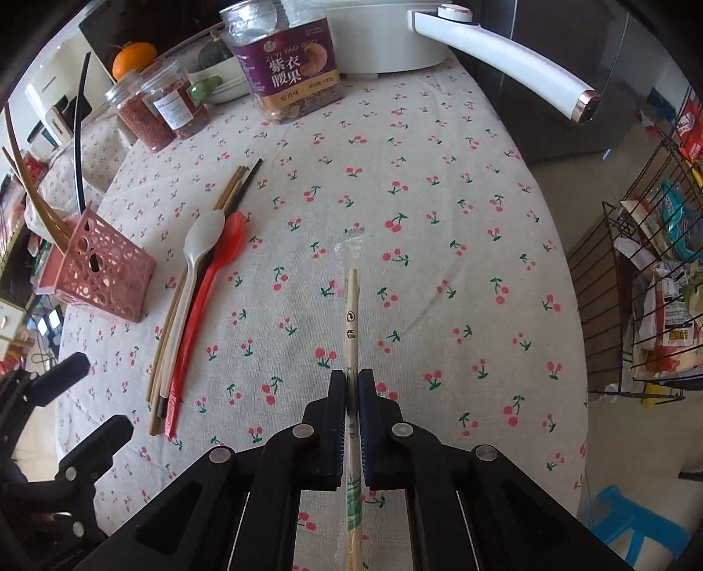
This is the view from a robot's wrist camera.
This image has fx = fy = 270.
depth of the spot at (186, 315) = 0.177m
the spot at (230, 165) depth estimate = 0.233m
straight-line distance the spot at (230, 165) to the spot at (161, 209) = 0.095m
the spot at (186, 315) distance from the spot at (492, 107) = 0.380m
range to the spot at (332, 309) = 0.172m
